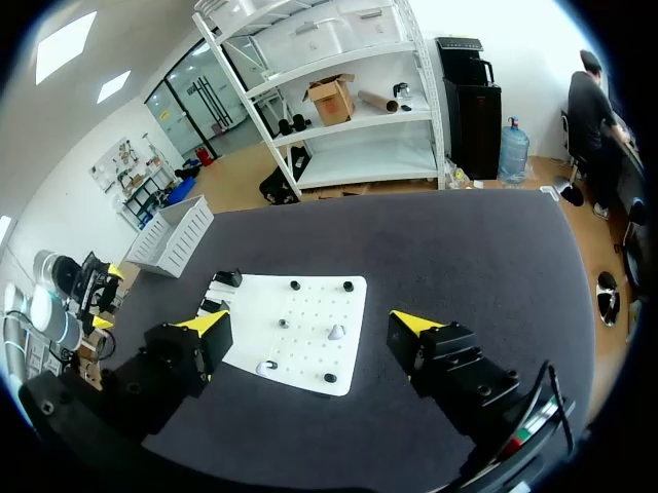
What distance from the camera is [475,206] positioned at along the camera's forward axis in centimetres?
28.9

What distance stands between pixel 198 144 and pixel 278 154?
11.242 ft

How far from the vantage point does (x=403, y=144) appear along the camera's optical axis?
1558 millimetres

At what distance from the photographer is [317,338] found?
0.25 metres

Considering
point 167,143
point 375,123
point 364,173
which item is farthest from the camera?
point 167,143

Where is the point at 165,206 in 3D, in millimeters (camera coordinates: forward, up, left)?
(3398, 625, 2881)

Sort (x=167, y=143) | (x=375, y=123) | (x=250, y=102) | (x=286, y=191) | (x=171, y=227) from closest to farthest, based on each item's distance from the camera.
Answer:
(x=171, y=227) < (x=375, y=123) < (x=250, y=102) < (x=286, y=191) < (x=167, y=143)

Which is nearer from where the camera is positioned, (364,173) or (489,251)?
(489,251)

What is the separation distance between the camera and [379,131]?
1.63 m

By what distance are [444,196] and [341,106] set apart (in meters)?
1.03

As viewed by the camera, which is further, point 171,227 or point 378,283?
point 171,227

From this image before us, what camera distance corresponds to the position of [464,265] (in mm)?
242

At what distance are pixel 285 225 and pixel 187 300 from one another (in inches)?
10.74

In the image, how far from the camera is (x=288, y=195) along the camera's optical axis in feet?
5.97

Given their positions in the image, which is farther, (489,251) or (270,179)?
(270,179)

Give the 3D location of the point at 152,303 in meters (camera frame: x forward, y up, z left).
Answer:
(0.449, -0.174, 0.443)

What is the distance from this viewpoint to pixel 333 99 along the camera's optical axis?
1.05 meters

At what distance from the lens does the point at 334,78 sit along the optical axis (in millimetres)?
1157

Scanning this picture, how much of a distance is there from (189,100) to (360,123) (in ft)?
12.36

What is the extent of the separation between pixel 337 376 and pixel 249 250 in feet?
0.99

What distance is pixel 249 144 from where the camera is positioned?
3.69 m

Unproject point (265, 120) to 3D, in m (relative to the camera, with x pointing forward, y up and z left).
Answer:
(3.240, 2.028, 0.855)

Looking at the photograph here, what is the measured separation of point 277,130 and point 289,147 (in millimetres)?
1995
